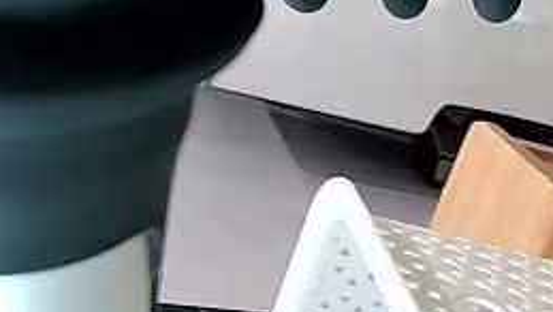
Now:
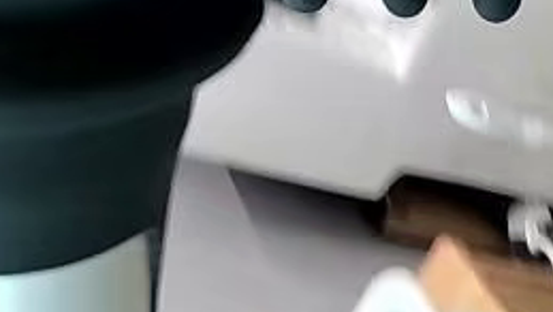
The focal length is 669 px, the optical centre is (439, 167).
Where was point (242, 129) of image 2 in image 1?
[279, 74]
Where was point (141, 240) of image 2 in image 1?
on the gripper
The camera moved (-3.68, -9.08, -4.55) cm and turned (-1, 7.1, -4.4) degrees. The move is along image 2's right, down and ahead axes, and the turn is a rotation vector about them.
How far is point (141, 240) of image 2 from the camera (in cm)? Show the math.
In image 1: it moves with the camera, so can't triangulate
Estimated depth ≈ 7.9 cm
